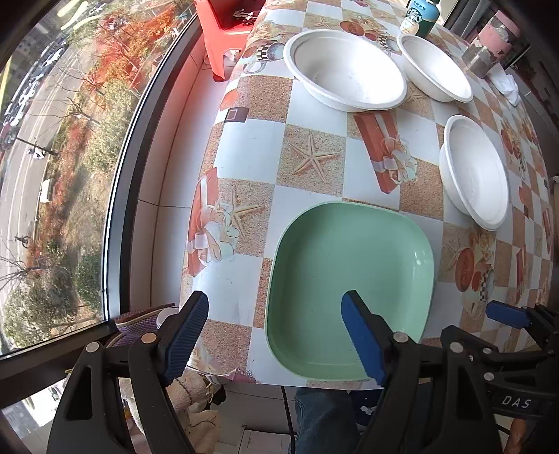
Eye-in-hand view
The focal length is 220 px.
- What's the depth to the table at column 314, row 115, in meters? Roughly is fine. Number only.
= 0.20
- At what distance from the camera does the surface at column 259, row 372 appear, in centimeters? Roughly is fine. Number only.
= 18
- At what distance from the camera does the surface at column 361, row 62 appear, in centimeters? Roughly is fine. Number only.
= 18
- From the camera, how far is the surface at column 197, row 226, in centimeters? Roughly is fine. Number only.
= 19
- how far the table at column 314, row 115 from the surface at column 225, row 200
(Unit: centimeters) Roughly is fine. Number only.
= 13
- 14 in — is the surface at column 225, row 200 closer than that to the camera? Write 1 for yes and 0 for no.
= 1
